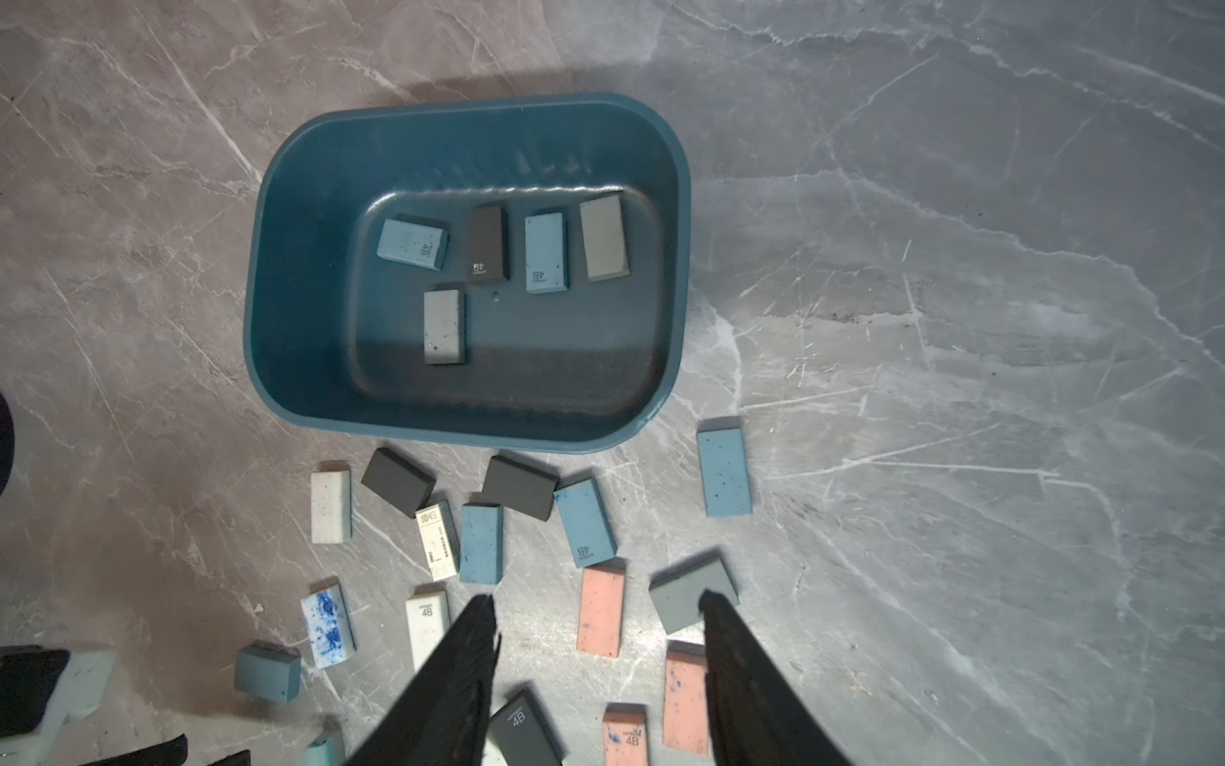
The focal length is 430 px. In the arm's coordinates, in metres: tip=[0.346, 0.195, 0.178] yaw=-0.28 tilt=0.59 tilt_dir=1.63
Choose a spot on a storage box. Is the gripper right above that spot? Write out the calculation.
Storage box: at (265, 278)
Where the gripper would land: (661, 492)
Error right in the image ≈ -0.221 m
Error up in the image ≈ 0.113 m
Image right, in the arm's axes = (cos(yaw), sin(yaw)) = (cos(-0.28), sin(-0.28)) = (0.961, -0.276)
Image up, in the arm's axes = (-sin(yaw), cos(yaw)) = (0.276, 0.961)
Move = error right · image right + error up · image up = -0.221 · (0.961, -0.276) + 0.113 · (0.276, 0.961) = (-0.181, 0.170) m
New position = tip + move = (0.346, 0.195) + (-0.181, 0.170) = (0.165, 0.365) m
Length of the move = √((-0.181)² + 0.170²) = 0.248 m
Lined up (within 0.02 m)? 0.248 ≥ 0.02, so no
